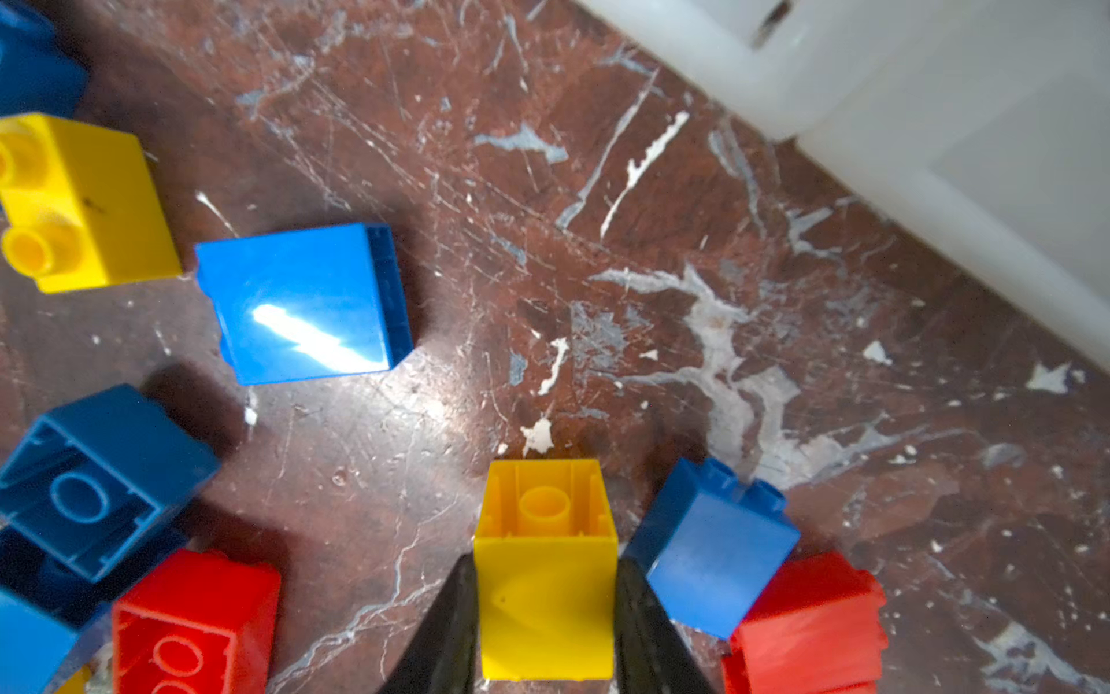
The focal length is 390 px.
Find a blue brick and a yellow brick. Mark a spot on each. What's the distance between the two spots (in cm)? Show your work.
Blue brick: pixel (714, 538), depth ≈ 10.4 cm
Yellow brick: pixel (545, 538), depth ≈ 8.6 cm
Gap across the image ≈ 4.6 cm
Depth gap = 10.4 - 8.6 = 1.8 cm
Straight-line distance = √(gap across the image² + depth gap²) = √(4.6² + 1.8²) = 4.9 cm
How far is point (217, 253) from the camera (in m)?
0.085
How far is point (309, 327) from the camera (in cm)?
8.9
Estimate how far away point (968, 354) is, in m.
0.106
